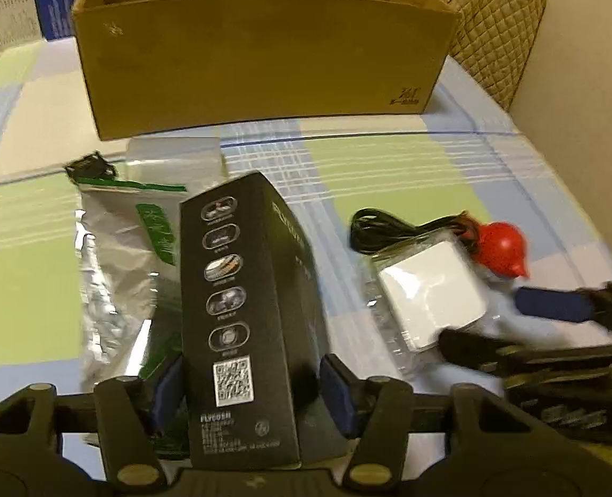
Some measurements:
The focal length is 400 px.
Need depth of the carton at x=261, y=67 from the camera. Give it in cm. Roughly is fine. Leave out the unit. 30
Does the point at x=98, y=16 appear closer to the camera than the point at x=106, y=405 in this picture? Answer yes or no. No
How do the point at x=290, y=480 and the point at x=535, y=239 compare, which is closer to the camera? point at x=290, y=480
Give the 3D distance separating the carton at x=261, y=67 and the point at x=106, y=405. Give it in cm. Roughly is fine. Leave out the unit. 29
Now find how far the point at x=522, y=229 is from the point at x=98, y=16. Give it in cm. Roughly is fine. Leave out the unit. 40
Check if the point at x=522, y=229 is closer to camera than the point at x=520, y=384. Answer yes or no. No
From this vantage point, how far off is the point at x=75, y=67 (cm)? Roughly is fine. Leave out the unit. 37
